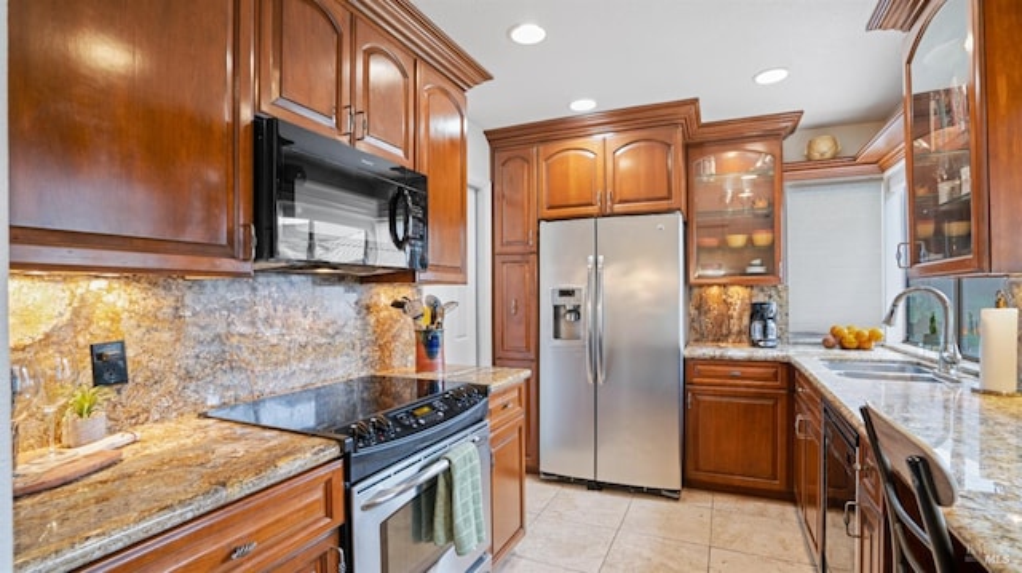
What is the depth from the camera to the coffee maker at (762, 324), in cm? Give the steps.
Opposite edges: (762, 301), (764, 347)
True size across the line of sight ≈ 30.9 cm
Size in the image = √((764 - 762)² + (347 - 301)²) = 46 px
Focal length ≈ 490 px
Depth = focal length × true size / size in the image = 490 × 30.9 / 46 = 329.2 cm
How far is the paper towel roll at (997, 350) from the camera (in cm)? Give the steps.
Opposite edges: (999, 307), (998, 393)
True size across the line of sight ≈ 30.3 cm
Size in the image = √((999 - 998)² + (393 - 307)²) = 86 px
Depth = focal length × true size / size in the image = 490 × 30.3 / 86 = 172.6 cm
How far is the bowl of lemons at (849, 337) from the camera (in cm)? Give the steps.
Opposite edges: (823, 337), (883, 338)
True size across the line of sight ≈ 37.9 cm
Size in the image = √((883 - 823)² + (338 - 337)²) = 60 px
Depth = focal length × true size / size in the image = 490 × 37.9 / 60 = 309.5 cm
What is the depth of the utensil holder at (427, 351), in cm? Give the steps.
Opposite edges: (428, 329), (429, 372)
True size across the line of sight ≈ 20.3 cm
Size in the image = √((429 - 428)² + (372 - 329)²) = 43 px
Depth = focal length × true size / size in the image = 490 × 20.3 / 43 = 231.3 cm
